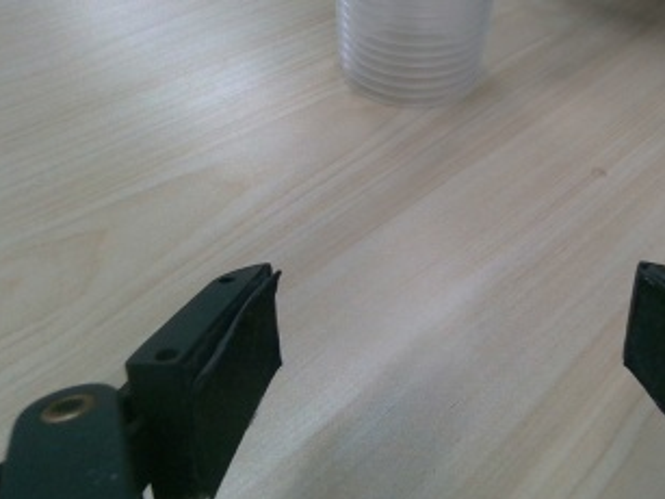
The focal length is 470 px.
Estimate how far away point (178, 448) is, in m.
0.067
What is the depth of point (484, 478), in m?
0.132
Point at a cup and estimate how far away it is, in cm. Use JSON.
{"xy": [410, 40], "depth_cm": 19.5}
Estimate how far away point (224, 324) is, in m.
0.076
